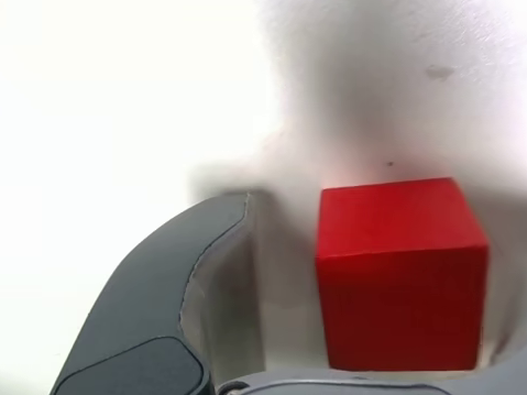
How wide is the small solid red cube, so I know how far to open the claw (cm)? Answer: ~4.0 cm
